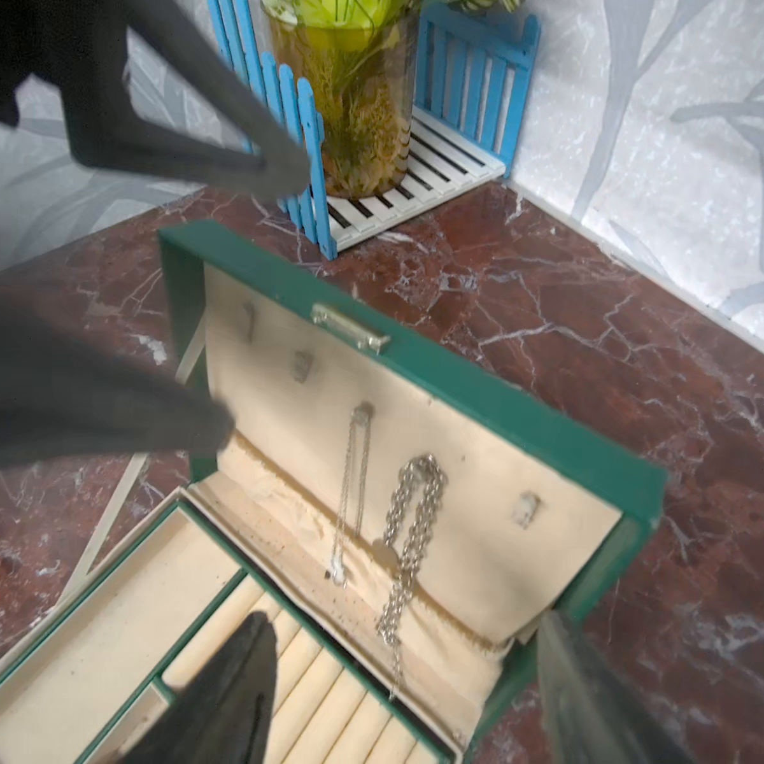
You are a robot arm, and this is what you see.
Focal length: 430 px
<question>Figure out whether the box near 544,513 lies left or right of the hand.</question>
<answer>right</answer>
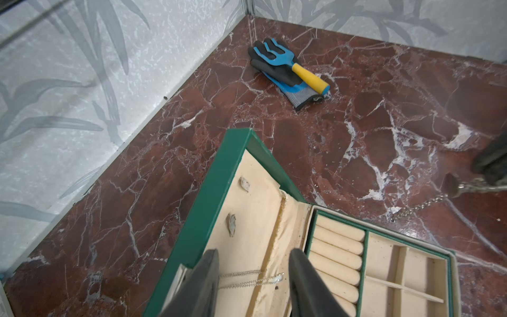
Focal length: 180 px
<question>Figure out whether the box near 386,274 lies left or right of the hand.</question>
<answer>right</answer>
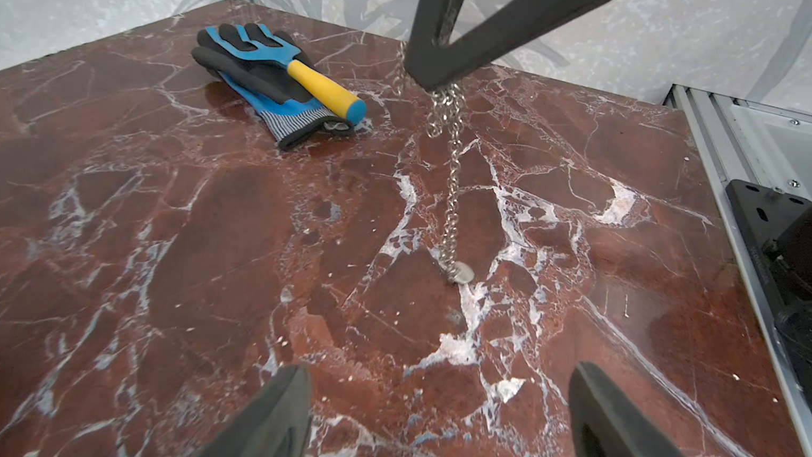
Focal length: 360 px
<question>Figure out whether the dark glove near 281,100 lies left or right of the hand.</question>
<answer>left</answer>
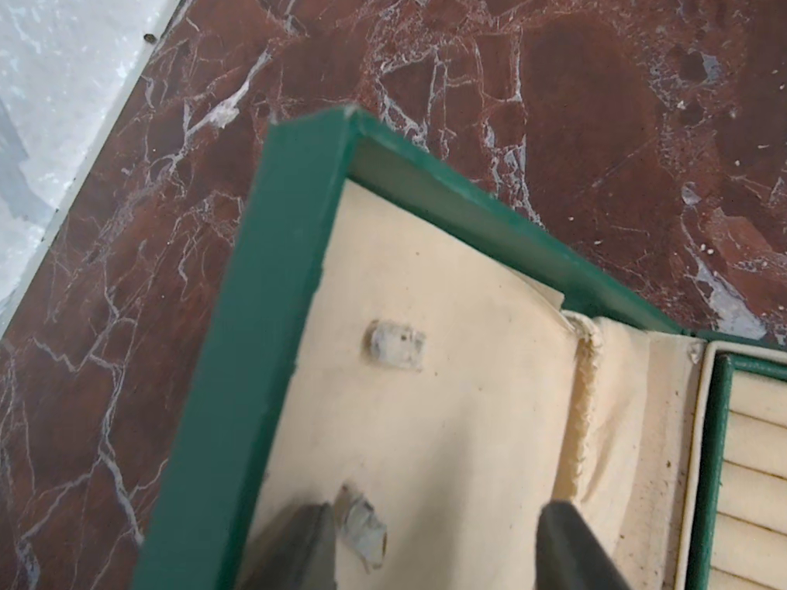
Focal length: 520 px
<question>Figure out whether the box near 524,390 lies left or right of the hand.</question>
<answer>right</answer>
